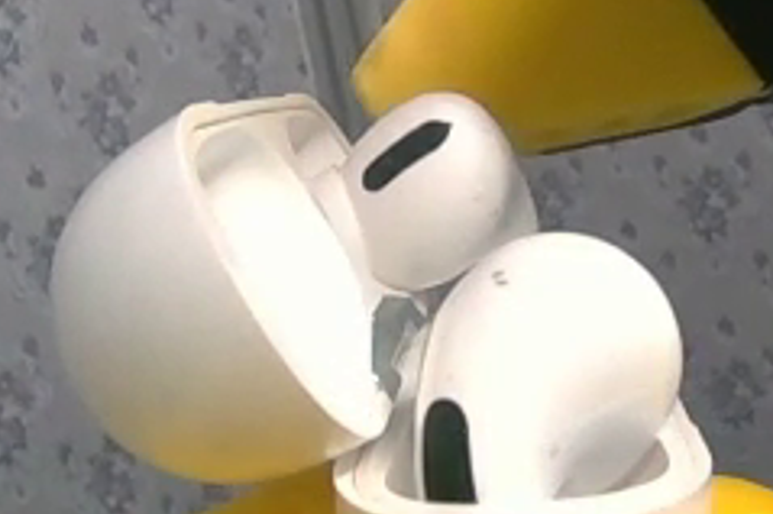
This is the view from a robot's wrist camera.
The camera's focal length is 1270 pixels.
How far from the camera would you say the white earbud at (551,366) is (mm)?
74 mm.
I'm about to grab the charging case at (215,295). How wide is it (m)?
0.020 m.
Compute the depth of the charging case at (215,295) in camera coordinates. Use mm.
73 mm.
